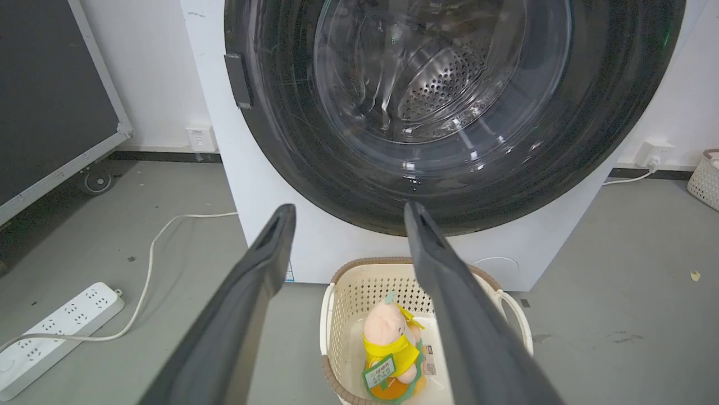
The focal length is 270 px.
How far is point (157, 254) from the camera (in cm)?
70.9
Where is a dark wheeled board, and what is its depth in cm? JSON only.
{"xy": [51, 101], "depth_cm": 68.3}
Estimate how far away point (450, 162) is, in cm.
41.9
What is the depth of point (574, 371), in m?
0.49
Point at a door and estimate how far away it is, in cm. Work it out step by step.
Pixel: (292, 141)
Edges: (244, 118), (638, 118)
Size in the image = 638 - 244 = 394 px
Physical size ≈ 47.3 cm
Distance = focal length × physical size / size in the image = 270 × 47.3 / 394 = 32.4 cm
